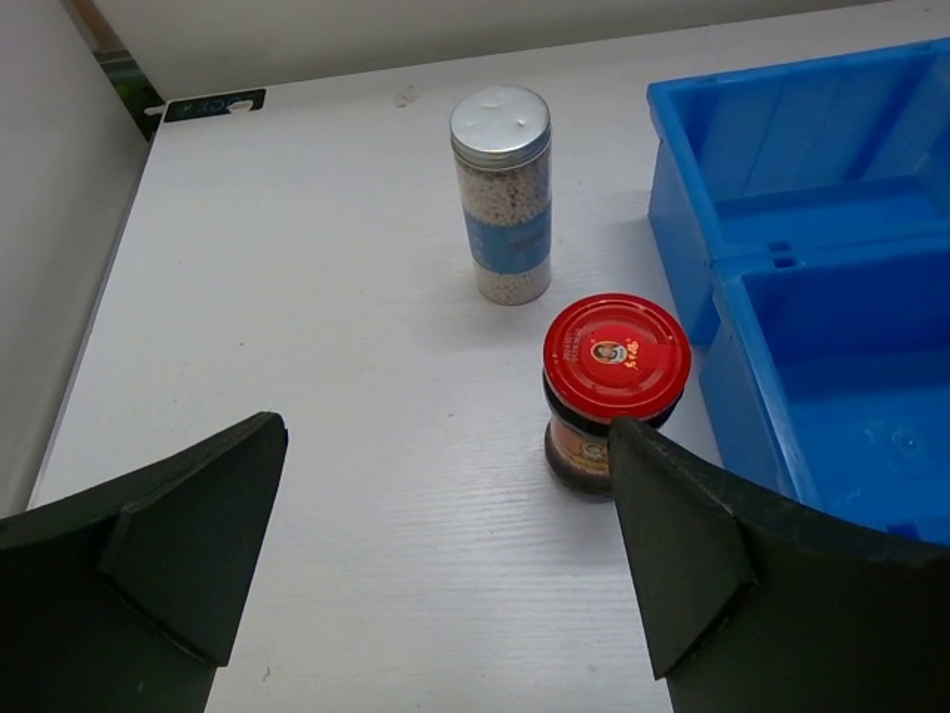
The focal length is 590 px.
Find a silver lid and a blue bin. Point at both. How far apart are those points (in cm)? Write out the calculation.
Silver lid: pixel (499, 125), depth ~ 32.7 cm
Blue bin: pixel (799, 204), depth ~ 45.3 cm
Gap across the image ~ 24.3 cm
Depth gap = 45.3 - 32.7 = 12.6 cm
Straight-line distance = sqrt(gap across the image**2 + depth gap**2) = sqrt(24.3**2 + 12.6**2) = 27.4 cm
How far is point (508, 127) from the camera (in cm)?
32.5
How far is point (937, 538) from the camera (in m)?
0.23
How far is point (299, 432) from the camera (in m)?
0.41
